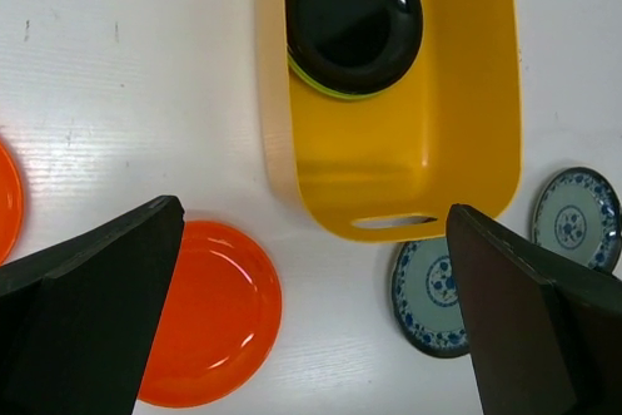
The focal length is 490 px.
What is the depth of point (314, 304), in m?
0.463
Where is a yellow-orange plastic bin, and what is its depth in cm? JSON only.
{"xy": [416, 149], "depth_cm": 51.1}
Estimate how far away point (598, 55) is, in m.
0.632
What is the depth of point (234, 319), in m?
0.425
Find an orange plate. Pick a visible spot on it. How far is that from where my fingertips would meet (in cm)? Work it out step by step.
Where the fingertips would meet: pixel (311, 210), depth ≈ 14.9 cm
Orange plate: pixel (222, 314), depth ≈ 42.2 cm
Ahead = object depth - fingertip depth = 42.2 - 14.9 = 27.3 cm
Right of the fingertips ≈ -8.8 cm
Down from the fingertips ≈ 12.0 cm
Straight-line distance = sqrt(ahead^2 + right^2 + down^2) = sqrt(27.3^2 + (-8.8)^2 + 12.0^2) = 31.1 cm
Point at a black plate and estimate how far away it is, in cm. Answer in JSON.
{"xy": [352, 3], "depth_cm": 45.9}
